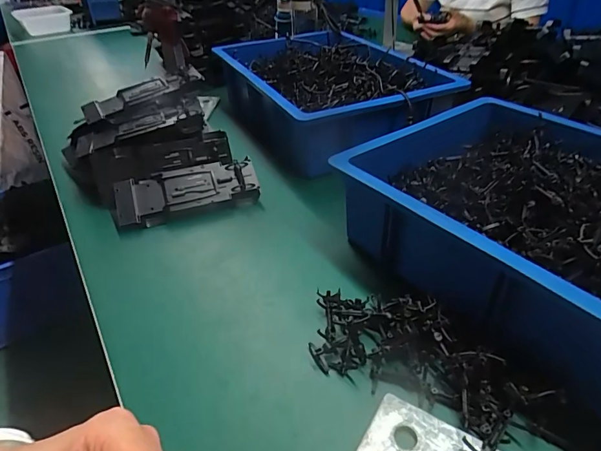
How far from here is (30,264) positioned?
1.267 m

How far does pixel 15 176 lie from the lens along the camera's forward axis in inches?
72.39

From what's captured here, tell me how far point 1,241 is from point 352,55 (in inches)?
46.94

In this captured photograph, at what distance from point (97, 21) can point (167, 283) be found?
5.510ft

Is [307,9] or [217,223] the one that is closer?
[217,223]

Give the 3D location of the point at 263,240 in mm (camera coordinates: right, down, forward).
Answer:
(-49, 19, 544)

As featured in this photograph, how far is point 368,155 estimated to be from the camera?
491 millimetres

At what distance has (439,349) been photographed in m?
0.366

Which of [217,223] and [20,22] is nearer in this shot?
[217,223]

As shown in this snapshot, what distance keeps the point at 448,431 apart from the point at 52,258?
128.4cm

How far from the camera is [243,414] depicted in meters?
0.349

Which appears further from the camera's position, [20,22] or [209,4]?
[20,22]

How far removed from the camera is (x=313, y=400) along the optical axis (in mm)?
357

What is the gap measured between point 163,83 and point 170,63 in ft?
0.499

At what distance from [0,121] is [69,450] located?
217.6 cm

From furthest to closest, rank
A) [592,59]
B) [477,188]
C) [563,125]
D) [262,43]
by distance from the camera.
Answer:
[262,43] → [592,59] → [563,125] → [477,188]

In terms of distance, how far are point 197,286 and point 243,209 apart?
0.526 ft

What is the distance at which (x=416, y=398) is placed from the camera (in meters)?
0.352

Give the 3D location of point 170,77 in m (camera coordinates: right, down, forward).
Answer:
(-0.224, -0.254, 0.707)

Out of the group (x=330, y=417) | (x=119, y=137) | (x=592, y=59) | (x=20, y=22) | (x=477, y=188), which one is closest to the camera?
(x=330, y=417)

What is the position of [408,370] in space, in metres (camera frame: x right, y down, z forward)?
(0.097, 0.129, 0.366)

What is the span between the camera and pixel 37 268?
128.3 centimetres

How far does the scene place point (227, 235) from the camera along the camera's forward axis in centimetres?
55.5
